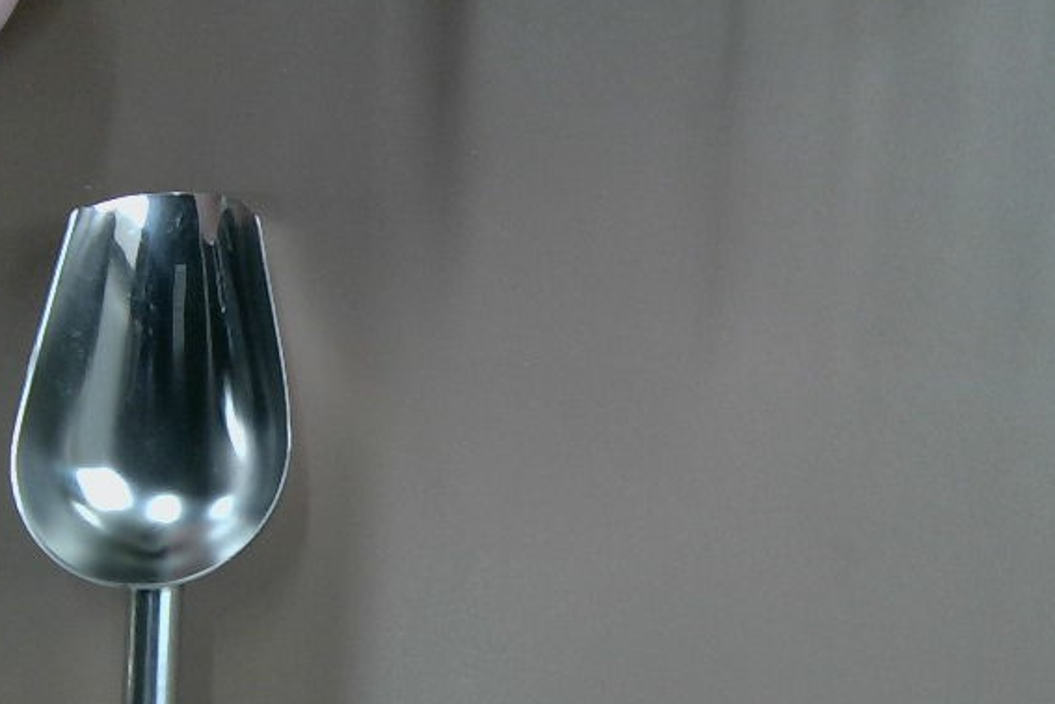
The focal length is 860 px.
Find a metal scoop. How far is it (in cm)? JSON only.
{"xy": [151, 434], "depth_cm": 31.6}
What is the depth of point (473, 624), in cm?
35.3
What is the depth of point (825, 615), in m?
0.357
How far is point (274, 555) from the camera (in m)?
0.349
